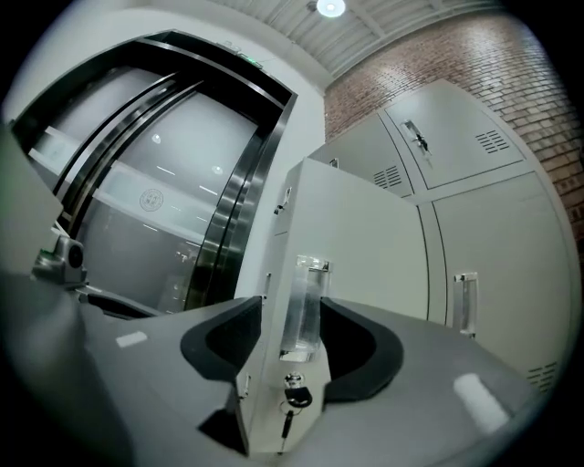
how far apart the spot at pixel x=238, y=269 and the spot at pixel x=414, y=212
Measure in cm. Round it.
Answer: about 61 centimeters
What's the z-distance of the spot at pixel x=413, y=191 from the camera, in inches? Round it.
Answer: about 9 inches
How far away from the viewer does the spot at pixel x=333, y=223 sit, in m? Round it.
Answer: about 0.16 meters
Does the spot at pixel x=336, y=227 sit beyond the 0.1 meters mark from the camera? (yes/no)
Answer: yes
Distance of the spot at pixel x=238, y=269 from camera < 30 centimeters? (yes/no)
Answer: no
